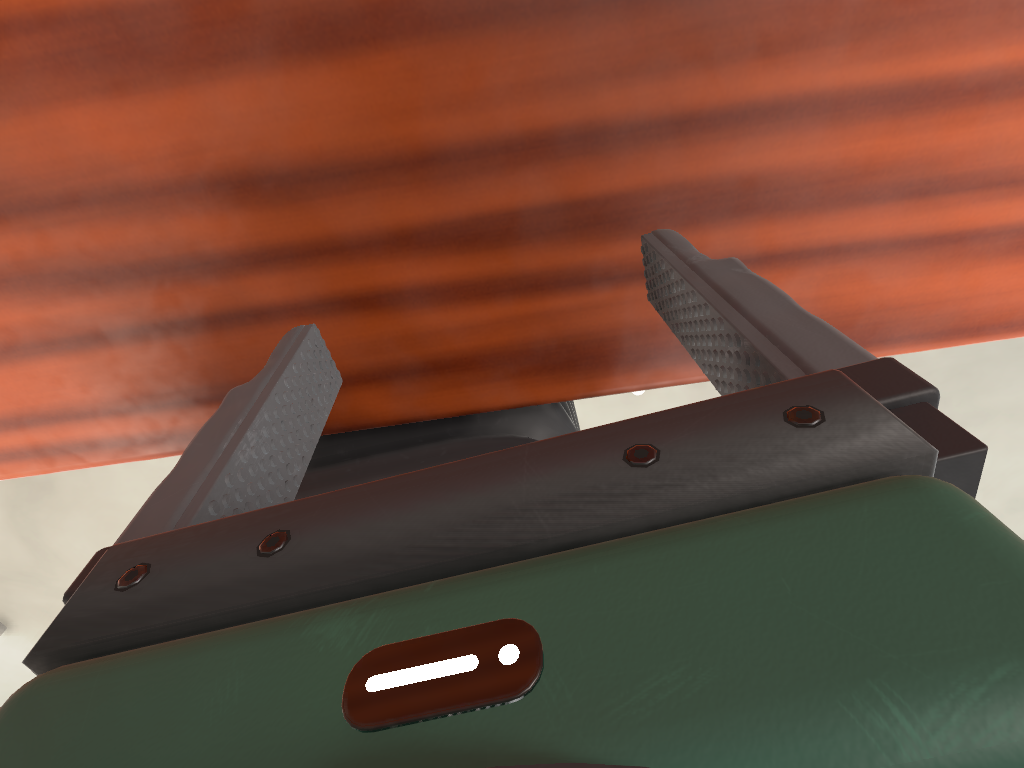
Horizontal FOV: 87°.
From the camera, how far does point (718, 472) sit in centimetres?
6.3

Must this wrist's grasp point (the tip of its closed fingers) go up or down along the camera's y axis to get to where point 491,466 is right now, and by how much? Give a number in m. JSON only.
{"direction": "down", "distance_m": 0.036}

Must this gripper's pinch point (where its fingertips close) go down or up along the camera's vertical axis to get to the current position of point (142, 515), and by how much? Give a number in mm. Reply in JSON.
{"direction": "down", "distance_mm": 51}

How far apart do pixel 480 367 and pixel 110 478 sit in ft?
4.90

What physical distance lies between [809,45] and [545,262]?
6.41 inches

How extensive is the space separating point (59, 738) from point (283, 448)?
0.09 meters

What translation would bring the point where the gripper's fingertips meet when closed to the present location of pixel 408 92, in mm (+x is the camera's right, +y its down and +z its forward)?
(-41, -118, 80)

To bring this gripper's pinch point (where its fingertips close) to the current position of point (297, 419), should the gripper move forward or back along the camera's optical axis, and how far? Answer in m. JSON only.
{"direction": "back", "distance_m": 0.032}

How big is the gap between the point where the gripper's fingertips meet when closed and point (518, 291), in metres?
0.14

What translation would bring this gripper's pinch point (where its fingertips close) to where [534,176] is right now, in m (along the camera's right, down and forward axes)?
(0.022, -0.086, 0.104)

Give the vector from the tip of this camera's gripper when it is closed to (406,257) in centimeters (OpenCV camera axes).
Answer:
(-5.1, -4.8, 12.7)

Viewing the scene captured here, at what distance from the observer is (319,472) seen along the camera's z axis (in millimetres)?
403

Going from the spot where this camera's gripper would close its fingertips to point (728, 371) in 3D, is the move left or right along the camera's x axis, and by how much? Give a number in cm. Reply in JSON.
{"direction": "right", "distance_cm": 5.8}

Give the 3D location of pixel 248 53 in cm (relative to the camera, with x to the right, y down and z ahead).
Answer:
(-12.4, -15.5, 25.3)

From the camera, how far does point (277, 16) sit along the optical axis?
0.24m

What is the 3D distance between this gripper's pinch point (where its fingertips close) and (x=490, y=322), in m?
0.15

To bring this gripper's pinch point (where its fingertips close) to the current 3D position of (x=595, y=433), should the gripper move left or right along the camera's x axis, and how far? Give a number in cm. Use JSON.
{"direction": "right", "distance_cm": 2.1}

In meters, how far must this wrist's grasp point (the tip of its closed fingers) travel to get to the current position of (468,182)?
0.13

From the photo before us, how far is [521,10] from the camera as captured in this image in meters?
0.25

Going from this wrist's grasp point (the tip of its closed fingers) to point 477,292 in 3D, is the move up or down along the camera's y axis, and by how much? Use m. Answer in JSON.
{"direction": "up", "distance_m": 0.030}
